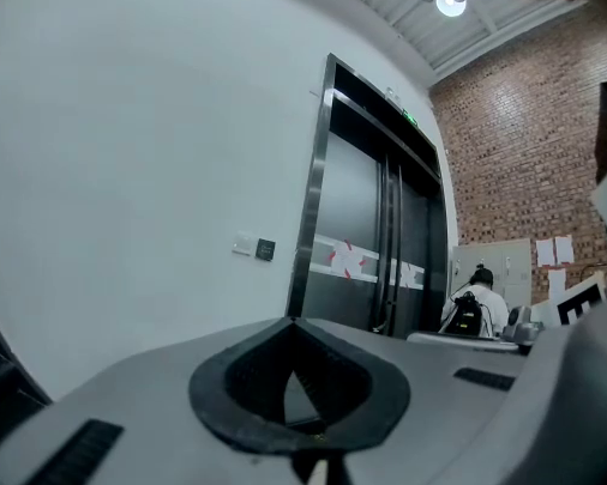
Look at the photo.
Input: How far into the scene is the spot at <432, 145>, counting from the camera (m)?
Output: Around 2.04 m.
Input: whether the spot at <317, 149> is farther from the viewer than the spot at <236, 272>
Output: Yes.
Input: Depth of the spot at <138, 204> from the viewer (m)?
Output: Around 0.57 m.
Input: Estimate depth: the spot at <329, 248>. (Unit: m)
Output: Around 1.26 m.
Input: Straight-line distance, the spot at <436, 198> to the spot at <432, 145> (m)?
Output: Around 0.77 m.
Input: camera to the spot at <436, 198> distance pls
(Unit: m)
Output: Around 2.03 m.
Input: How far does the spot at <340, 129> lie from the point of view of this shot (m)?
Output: Around 1.45 m.
